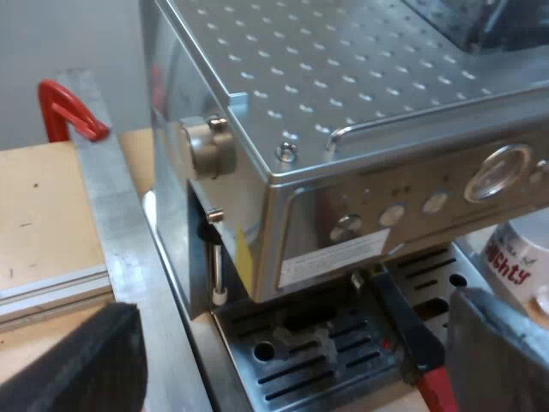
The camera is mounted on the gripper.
1. Give me the depth of the point at (x=509, y=58).
A: 18.1 inches
B: 12.7 inches
C: 8.9 inches
D: 6.2 inches
B
2. Give me the depth of the coffee machine at (x=343, y=129).
A: 39.5 inches
B: 9.6 inches
C: 80.2 inches
D: 19.4 inches
B
3. Give me the depth of the point at (x=280, y=51).
A: 11.7 inches
B: 5.5 inches
A
4. Give me the depth of the point at (x=312, y=126).
A: 26.1 inches
B: 16.2 inches
C: 42.2 inches
D: 10.0 inches
D
5. Give me the depth of the point at (x=148, y=39).
A: 10.4 inches
B: 5.0 inches
C: 15.0 inches
D: 7.2 inches
C
6. Give me the depth of the point at (x=129, y=365).
A: 2.7 inches
B: 1.7 inches
C: 6.9 inches
D: 4.3 inches
D
7. What is the depth value of the point at (x=259, y=137)?
A: 17.8 inches
B: 2.8 inches
C: 9.7 inches
D: 5.2 inches
C
